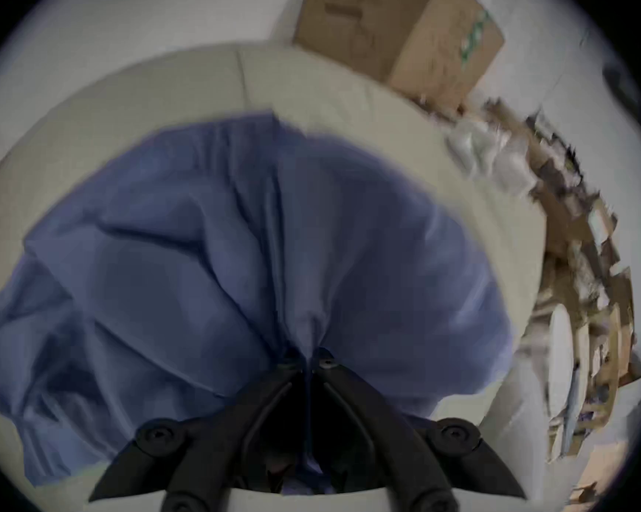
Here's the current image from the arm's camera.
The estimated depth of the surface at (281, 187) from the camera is 15.7 centimetres.
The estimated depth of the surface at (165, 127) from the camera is 15.5 centimetres.
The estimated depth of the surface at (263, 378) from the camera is 7.6 centimetres.
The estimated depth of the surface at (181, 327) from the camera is 11.6 centimetres.
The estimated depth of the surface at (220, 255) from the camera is 13.5 centimetres.
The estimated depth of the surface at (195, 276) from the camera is 13.0 centimetres.
